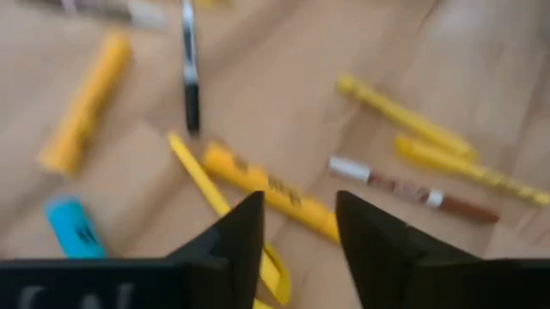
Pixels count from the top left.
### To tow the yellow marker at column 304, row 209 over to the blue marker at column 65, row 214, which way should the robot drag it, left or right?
left

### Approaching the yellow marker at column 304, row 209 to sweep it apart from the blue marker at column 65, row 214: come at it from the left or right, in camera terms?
left

